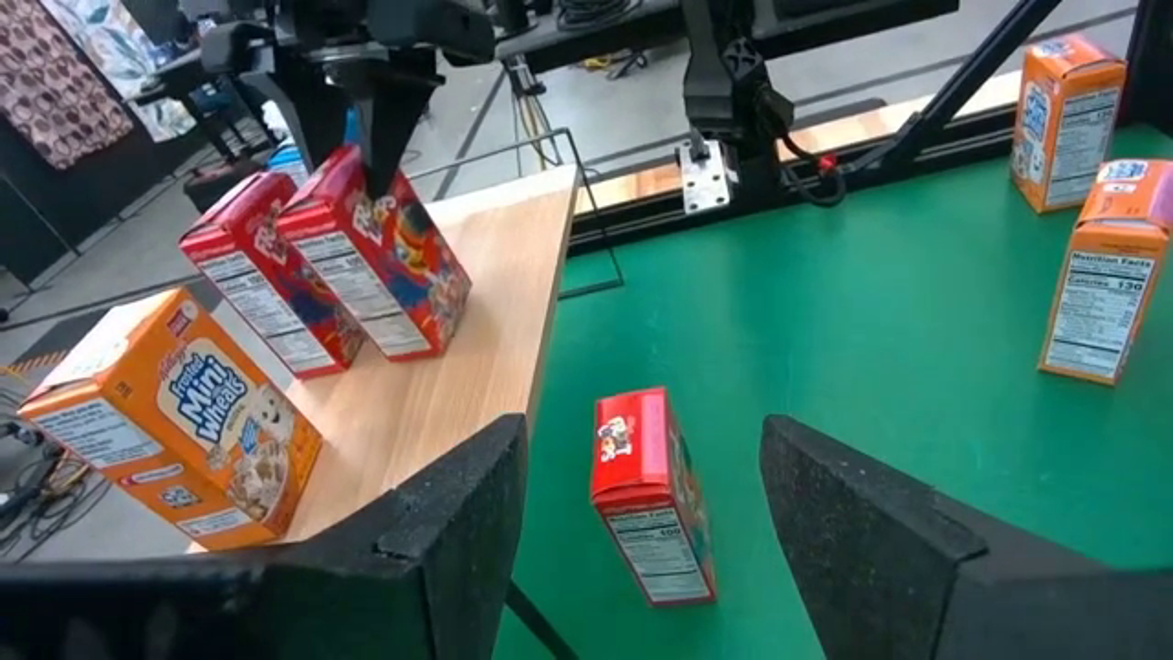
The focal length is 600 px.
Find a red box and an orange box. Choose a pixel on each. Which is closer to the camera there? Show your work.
Red box: at (372, 246), depth ≈ 34.6 cm
Orange box: at (1073, 76), depth ≈ 44.0 cm
Depths: 34.6 < 44.0
Answer: red box
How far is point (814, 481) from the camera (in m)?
0.085
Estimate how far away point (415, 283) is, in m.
0.382
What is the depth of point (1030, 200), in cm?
52.6
